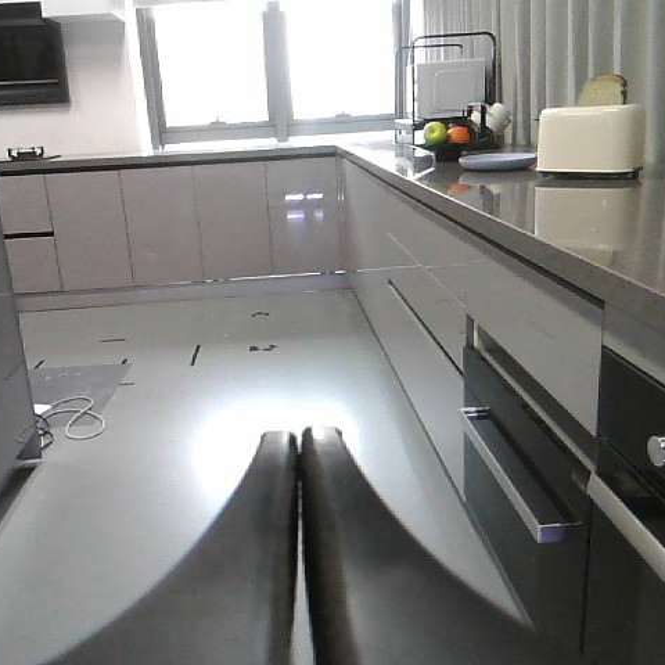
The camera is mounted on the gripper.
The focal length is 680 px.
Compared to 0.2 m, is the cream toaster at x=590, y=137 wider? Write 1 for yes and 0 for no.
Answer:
0
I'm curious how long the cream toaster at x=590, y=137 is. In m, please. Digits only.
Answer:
0.22
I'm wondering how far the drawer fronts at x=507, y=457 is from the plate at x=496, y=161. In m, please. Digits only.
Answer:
0.90
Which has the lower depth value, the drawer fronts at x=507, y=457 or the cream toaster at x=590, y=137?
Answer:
drawer fronts
